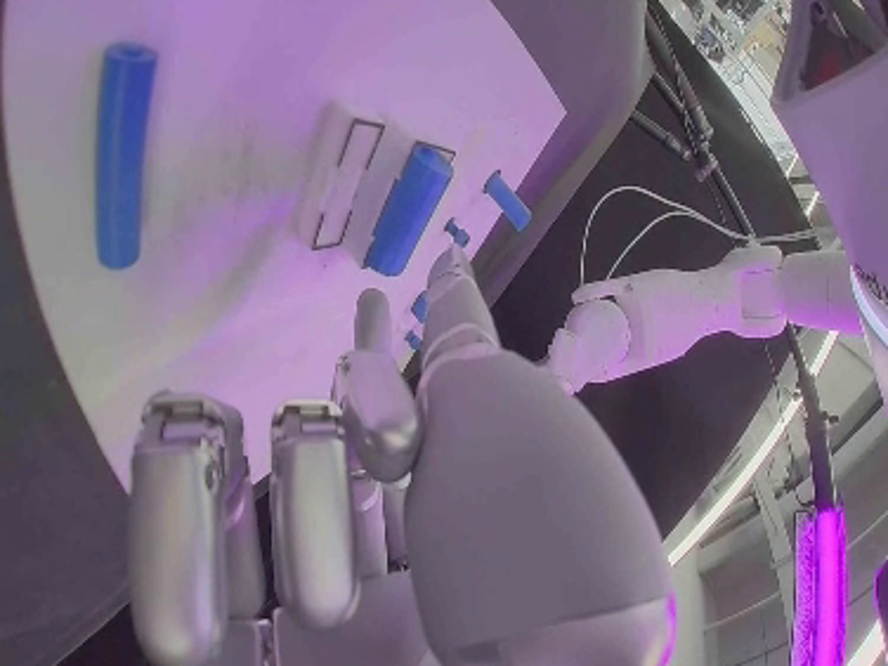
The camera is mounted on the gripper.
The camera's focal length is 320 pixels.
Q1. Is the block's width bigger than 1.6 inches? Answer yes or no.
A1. no

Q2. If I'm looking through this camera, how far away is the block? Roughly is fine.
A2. 6 inches

